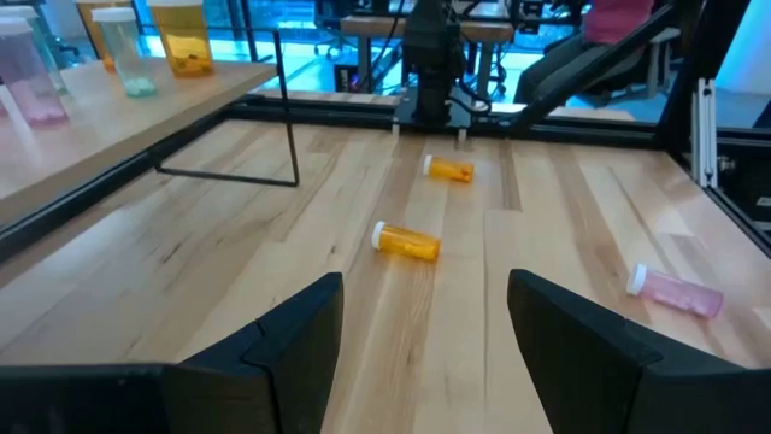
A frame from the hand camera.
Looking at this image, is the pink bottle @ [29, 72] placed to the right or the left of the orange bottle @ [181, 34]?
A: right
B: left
B
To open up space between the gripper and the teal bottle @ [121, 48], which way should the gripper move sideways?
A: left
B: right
B
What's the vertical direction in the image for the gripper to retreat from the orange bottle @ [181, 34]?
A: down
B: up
A
